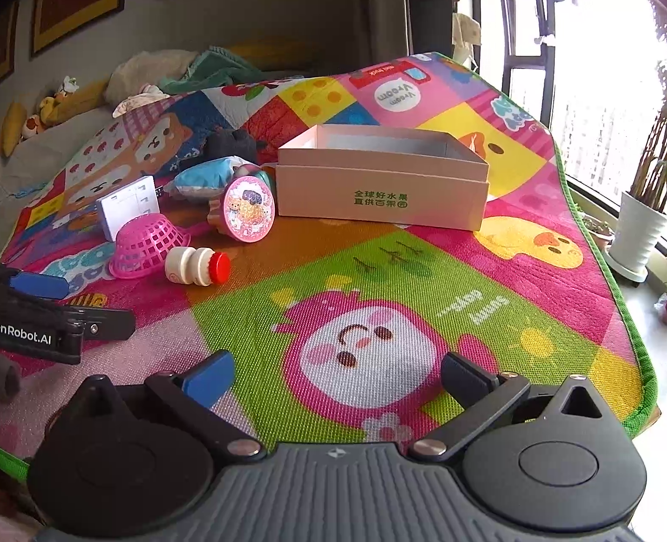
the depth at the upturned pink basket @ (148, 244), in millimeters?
around 222 mm

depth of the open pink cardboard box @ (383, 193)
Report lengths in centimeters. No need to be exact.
around 28 cm

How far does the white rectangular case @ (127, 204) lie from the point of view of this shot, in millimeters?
around 285 mm

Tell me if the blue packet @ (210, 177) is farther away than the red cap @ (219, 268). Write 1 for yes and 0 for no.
1

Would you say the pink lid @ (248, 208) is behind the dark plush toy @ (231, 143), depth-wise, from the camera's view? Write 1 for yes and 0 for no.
0

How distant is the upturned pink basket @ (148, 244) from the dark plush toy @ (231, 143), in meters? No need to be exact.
around 0.24 m

